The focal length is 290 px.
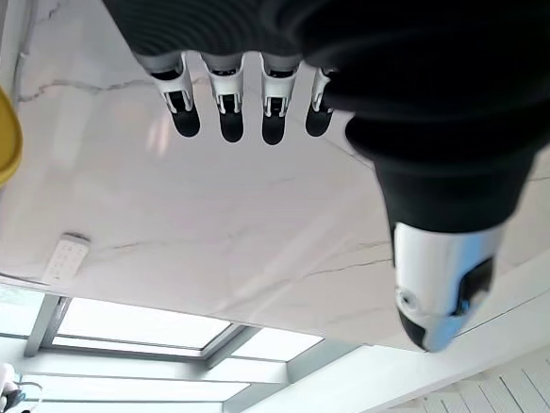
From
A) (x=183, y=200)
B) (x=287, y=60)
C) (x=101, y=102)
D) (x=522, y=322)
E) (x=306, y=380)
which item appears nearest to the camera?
(x=287, y=60)

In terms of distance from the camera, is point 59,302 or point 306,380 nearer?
point 59,302

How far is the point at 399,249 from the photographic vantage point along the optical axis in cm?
10.0

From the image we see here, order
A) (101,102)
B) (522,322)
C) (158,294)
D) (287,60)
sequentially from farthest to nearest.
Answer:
(522,322) > (158,294) > (101,102) > (287,60)

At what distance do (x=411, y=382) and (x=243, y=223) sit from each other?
5.985 ft

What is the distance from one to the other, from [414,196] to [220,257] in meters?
0.85

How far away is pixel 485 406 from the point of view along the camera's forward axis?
1977 millimetres

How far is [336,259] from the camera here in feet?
3.25

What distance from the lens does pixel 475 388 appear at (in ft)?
6.77

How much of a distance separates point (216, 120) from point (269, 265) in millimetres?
517

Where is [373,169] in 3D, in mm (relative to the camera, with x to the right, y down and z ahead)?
(246, -93, 744)

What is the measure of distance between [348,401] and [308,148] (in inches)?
90.10

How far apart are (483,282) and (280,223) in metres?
0.73

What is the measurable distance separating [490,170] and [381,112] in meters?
0.02

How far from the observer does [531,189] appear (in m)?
0.88

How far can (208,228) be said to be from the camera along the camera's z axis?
0.79 meters

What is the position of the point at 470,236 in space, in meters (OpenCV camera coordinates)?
(0.046, 0.007, 0.069)

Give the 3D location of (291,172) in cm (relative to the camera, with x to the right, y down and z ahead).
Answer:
(4.0, -8.2, 70.8)

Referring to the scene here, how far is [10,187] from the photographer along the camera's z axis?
605 millimetres

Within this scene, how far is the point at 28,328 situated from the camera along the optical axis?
176.9cm

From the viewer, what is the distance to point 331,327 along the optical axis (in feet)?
4.49

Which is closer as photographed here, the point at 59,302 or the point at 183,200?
the point at 183,200

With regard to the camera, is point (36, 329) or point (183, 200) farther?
point (36, 329)
